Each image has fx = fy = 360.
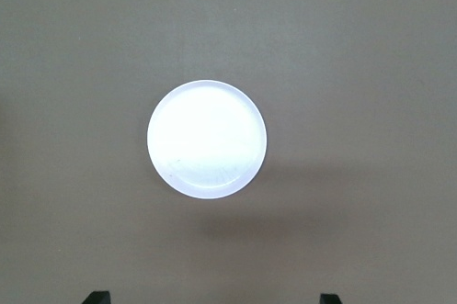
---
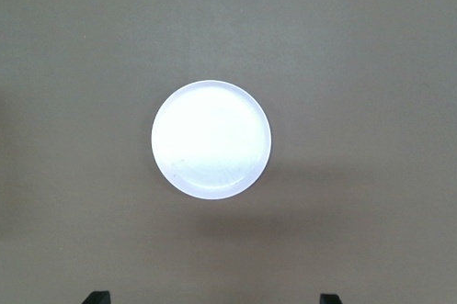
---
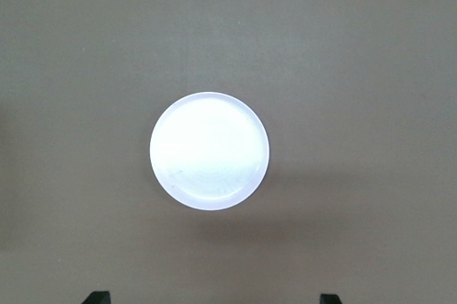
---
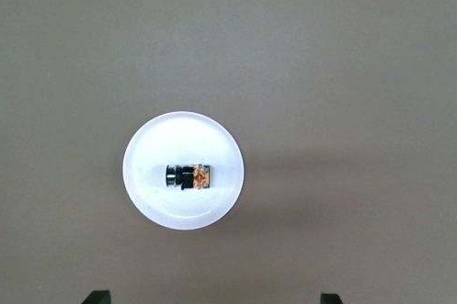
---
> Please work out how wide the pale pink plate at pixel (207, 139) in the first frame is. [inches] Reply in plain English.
Best guess: 7.3 inches.
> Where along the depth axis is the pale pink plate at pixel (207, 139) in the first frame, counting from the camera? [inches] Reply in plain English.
It's roughly 22.1 inches from the lens.
